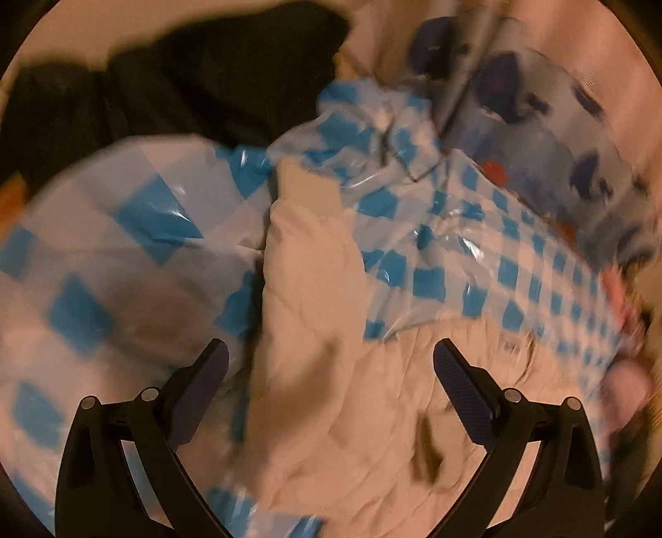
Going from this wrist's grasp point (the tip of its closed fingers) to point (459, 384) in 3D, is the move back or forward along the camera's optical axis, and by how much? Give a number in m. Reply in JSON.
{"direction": "back", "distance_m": 0.050}

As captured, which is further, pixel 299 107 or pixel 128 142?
pixel 299 107

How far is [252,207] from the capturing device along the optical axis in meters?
0.18

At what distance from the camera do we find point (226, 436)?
0.16 metres

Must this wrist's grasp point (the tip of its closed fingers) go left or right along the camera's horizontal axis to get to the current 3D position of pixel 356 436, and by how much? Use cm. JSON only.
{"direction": "right", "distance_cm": 2.5}

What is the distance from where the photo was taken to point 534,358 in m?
0.35

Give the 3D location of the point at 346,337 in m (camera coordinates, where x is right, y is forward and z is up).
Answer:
(0.014, 0.188, -0.051)

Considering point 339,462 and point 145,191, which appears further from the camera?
point 339,462

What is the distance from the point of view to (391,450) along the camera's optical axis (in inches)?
7.71

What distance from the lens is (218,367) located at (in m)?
0.10

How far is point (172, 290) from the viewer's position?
0.15m

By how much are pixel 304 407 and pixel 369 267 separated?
0.600 feet

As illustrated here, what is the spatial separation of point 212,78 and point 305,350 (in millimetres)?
228

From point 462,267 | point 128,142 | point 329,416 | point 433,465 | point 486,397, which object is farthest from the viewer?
point 462,267

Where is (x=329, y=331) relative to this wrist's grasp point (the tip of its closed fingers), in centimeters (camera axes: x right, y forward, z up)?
(0.1, 4.0, -0.7)

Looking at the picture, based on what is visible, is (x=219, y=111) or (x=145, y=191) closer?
(x=145, y=191)

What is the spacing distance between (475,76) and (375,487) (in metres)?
0.77

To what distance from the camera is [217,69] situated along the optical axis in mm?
153

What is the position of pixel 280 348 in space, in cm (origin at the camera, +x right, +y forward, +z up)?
(-2.8, 14.4, -4.6)

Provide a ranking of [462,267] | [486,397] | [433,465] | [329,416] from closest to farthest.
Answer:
1. [486,397]
2. [329,416]
3. [433,465]
4. [462,267]

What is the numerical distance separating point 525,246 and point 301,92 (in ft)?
1.75

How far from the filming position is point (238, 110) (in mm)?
179

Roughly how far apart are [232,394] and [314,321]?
3.73 inches

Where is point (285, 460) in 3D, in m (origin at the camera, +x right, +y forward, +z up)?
(-0.028, 0.134, -0.128)

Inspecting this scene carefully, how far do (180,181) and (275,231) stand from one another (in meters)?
0.07

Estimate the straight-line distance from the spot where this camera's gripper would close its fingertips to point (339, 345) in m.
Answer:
0.05

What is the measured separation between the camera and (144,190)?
0.12 m
